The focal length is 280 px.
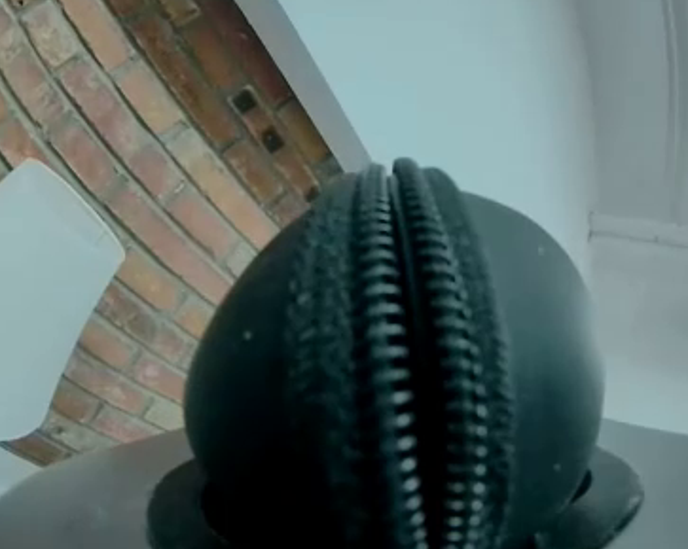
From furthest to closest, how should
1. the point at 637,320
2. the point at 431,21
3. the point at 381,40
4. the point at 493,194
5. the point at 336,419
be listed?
the point at 637,320, the point at 493,194, the point at 431,21, the point at 381,40, the point at 336,419

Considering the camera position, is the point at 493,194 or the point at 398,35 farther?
the point at 493,194

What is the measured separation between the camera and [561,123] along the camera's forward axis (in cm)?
87.0

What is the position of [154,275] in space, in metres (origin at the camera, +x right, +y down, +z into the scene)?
(-0.282, 0.003, 0.400)

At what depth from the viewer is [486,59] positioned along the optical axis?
1.648 ft

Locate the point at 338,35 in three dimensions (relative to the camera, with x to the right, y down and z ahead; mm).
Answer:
(-19, -321, 319)

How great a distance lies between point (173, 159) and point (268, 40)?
0.712 feet

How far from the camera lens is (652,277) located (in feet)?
5.424

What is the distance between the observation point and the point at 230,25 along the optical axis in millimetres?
354

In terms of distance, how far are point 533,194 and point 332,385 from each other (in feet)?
3.264

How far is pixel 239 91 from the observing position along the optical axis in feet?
1.307

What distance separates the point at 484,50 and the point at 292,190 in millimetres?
537

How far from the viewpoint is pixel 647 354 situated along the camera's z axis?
6.421ft

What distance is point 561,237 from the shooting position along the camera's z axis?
110.5cm

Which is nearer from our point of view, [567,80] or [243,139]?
[243,139]

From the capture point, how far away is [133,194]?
35.9 centimetres

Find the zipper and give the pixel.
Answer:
(416, 402)

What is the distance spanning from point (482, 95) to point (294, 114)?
414 millimetres
